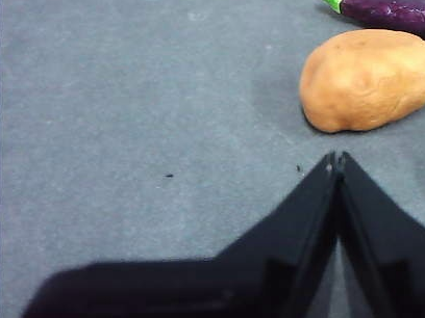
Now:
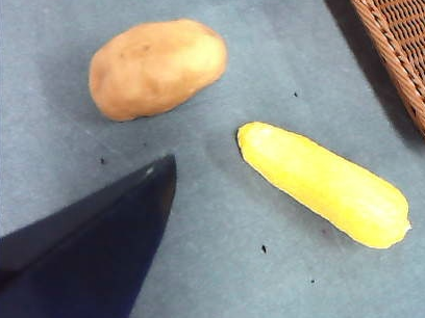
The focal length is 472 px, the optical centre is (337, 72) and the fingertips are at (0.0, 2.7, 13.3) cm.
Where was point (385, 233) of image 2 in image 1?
out of view
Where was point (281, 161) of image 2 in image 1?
out of view
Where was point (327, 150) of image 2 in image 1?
out of view
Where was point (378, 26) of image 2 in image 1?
out of view
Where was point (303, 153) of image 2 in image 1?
out of view
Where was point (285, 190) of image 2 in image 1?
out of view
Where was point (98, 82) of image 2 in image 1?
[310, 76]
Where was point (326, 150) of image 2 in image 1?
out of view
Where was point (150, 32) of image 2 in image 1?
[367, 33]
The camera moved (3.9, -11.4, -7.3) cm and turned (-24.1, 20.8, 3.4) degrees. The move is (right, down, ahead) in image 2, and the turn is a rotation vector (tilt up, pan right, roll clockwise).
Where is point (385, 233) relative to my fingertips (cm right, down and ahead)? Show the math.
Same point in image 1: out of view, so can't triangulate
Depth: about 30.6 cm
Right of the camera = (x - centre x) * depth / focal length = (385 - 337) * 30.6 / 472 = 3.1 cm
Down from the camera = (y - centre y) * depth / focal length = (233 - 72) * 30.6 / 472 = 10.4 cm
From the fingertips = (right, down, depth) - fingertips = (3.1, 10.4, 30.6) - (0.0, 2.7, 13.3) = (3.1, 7.7, 17.3) cm
Between the fingers? no
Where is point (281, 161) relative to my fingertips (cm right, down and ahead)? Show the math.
Same point in image 1: out of view, so can't triangulate
Depth: about 31.9 cm
Right of the camera = (x - centre x) * depth / focal length = (281 - 337) * 31.9 / 472 = -3.8 cm
Down from the camera = (y - centre y) * depth / focal length = (161 - 72) * 31.9 / 472 = 6.0 cm
From the fingertips = (right, down, depth) - fingertips = (-3.8, 6.0, 31.9) - (0.0, 2.7, 13.3) = (-3.8, 3.3, 18.6) cm
Between the fingers? no
